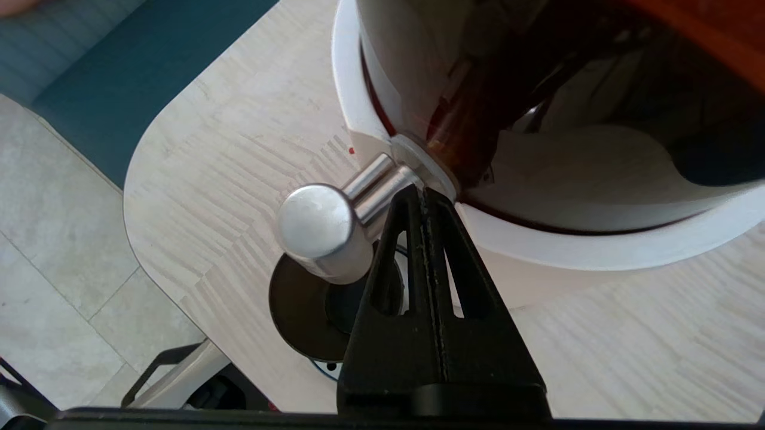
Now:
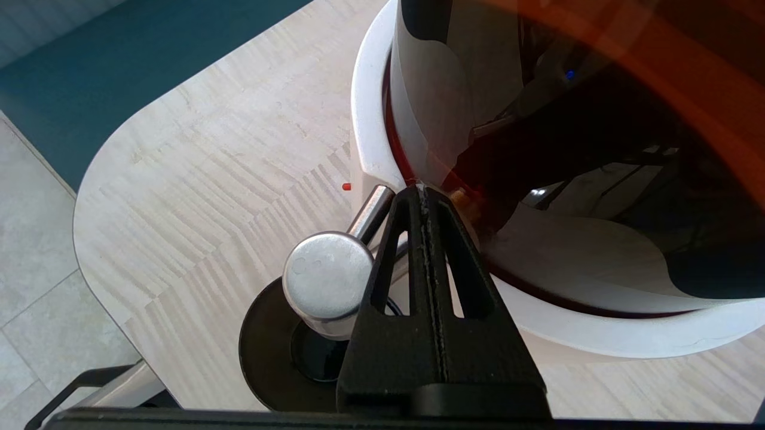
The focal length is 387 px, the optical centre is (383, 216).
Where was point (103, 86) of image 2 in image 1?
[133, 91]
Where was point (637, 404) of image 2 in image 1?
[673, 333]
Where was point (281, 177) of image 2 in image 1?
[300, 152]
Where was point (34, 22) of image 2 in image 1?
[66, 41]
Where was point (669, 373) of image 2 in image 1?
[706, 301]
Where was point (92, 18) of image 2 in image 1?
[114, 27]
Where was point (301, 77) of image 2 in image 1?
[307, 52]
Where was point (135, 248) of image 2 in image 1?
[180, 234]
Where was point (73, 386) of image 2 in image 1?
[153, 366]
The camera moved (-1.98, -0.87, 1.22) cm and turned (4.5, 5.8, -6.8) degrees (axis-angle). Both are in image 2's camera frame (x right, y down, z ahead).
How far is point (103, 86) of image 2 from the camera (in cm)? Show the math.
Same point in image 1: (133, 91)
Lens distortion: small
With the camera's turn undone = (133, 91) rotated by (-4.5, -5.8, 6.8) degrees = (97, 84)
Shift in x = 97 - 103 = -6 px, too small to triangulate
Depth ≈ 79.9 cm
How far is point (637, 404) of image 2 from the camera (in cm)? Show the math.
Same point in image 1: (673, 333)
Lens distortion: small
With the camera's turn undone = (673, 333) rotated by (-4.5, -5.8, 6.8) degrees = (607, 389)
Shift in x = 607 - 637 = -30 px
Pixels from centre = 607 - 383 = 224 px
Depth = (focal length · move right - pixels from centre · move ahead) / shift = (387 · (-1.98) - 224 · 1.22) / (-30) = (-766.26 - 273.28) / (-30) = -1039.54 / (-30) = 34.7 cm
